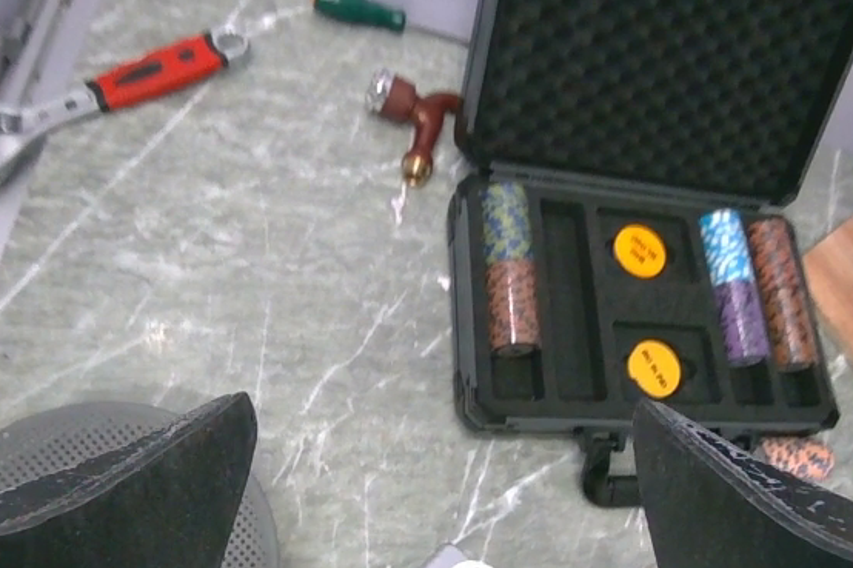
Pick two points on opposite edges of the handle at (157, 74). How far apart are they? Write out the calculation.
True size ≈ 10.4 cm
Edges: (97, 99), (218, 49)
Apparent size = sqrt((218 - 97)^2 + (99 - 49)^2) = 131 px
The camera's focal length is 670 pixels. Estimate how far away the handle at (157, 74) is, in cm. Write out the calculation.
Depth = focal length * true size / apparent size = 670 * 10.4 / 131 = 53.2 cm
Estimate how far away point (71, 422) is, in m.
0.38
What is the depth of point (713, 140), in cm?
60.9
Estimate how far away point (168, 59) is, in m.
0.54
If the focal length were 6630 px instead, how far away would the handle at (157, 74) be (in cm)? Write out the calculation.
Depth = focal length * true size / apparent size = 6630 * 10.4 / 131 = 526.4 cm
